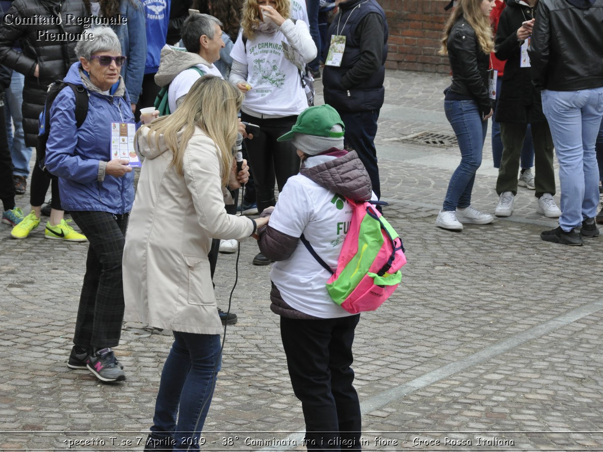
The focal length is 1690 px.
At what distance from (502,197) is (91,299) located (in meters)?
7.86

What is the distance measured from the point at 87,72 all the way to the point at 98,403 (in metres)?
1.93

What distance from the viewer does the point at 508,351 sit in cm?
1071

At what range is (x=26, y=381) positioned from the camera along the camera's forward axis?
373 inches

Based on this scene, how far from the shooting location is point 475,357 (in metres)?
10.5

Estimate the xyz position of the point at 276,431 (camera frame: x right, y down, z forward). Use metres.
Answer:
(-0.13, 1.03, 8.52)

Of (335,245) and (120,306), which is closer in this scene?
(335,245)

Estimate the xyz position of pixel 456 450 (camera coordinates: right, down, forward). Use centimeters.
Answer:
(76, 110, 827)

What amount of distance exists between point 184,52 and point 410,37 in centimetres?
2060

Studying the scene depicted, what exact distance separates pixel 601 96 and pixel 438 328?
4.19 m

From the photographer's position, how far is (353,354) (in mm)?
10604

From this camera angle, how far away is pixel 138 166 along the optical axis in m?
9.47

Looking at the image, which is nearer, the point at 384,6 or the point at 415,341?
the point at 415,341

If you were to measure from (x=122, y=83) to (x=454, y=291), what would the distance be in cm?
395

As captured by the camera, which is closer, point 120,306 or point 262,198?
point 120,306

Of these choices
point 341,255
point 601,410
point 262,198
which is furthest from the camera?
point 262,198

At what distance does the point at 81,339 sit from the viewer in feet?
32.3

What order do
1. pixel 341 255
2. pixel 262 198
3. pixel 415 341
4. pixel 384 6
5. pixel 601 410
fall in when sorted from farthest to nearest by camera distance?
pixel 384 6
pixel 262 198
pixel 415 341
pixel 601 410
pixel 341 255

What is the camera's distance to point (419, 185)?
19026 mm

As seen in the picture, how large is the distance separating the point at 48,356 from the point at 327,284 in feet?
11.2

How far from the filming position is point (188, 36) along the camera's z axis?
11.0 m

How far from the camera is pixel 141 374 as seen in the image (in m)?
9.81

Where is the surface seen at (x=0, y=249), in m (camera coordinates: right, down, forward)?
(-2.54, 0.20, 14.30)
